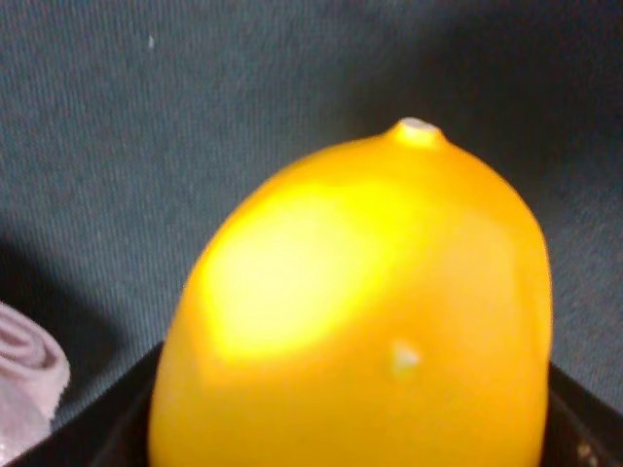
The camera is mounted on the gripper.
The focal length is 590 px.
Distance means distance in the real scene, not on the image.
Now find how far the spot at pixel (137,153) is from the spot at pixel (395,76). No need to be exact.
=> Approx. 9 cm
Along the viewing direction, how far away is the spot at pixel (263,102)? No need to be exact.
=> Approx. 20 cm
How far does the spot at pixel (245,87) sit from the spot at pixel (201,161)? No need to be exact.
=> Approx. 3 cm
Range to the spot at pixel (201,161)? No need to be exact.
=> Approx. 21 cm
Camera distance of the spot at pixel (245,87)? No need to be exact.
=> Approx. 20 cm
